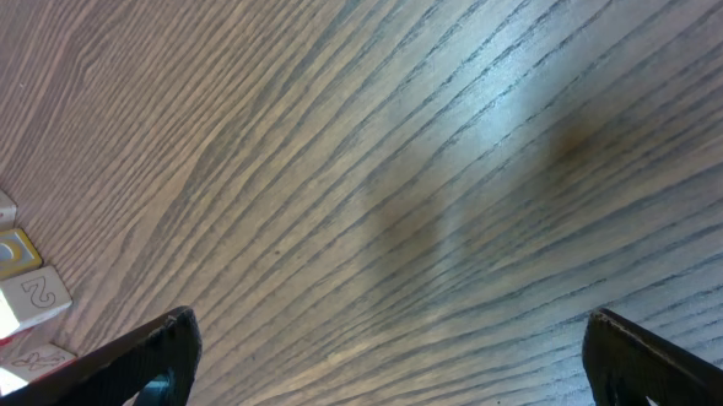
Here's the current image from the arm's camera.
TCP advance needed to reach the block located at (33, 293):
12.5 centimetres.
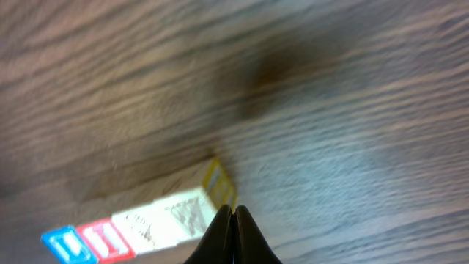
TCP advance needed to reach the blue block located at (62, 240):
3.2 centimetres.
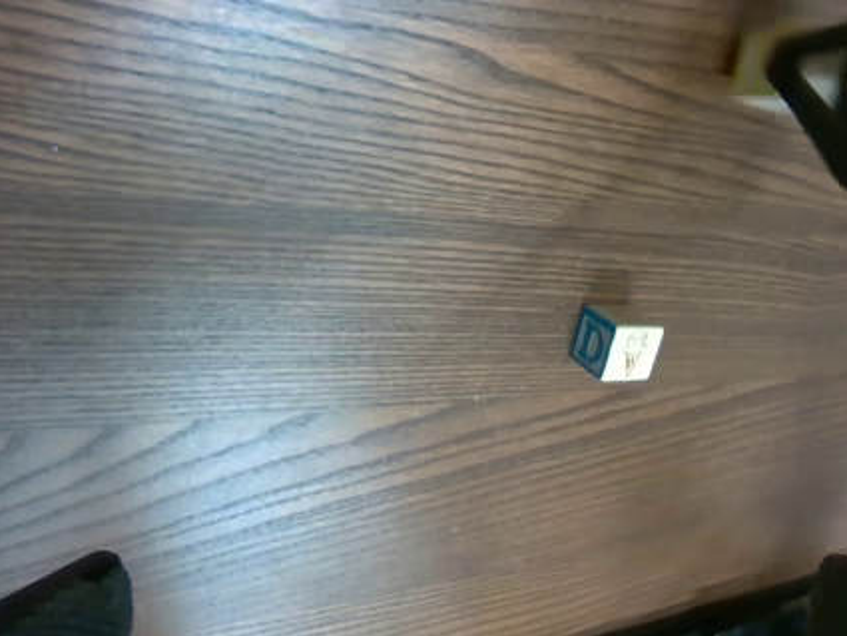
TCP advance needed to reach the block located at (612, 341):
20.8 centimetres.
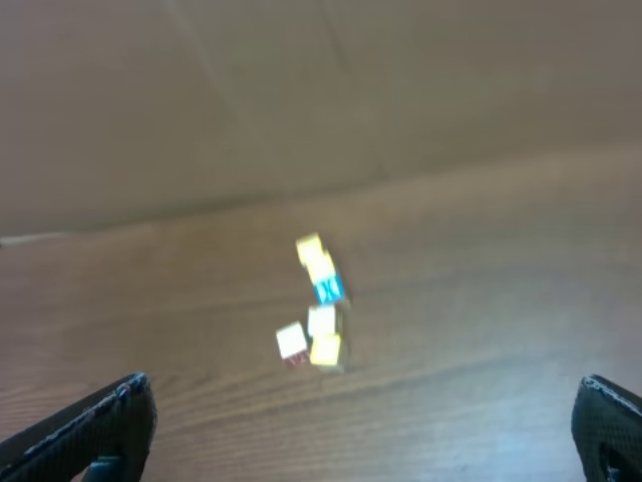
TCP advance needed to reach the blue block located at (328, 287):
35.3 centimetres.
